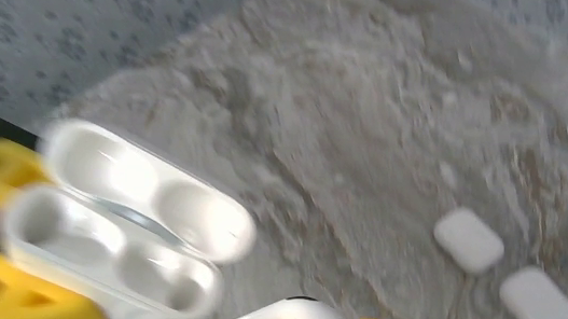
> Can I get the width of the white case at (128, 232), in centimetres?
Roughly 5.5 centimetres.
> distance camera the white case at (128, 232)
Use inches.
Roughly 4.6 inches.
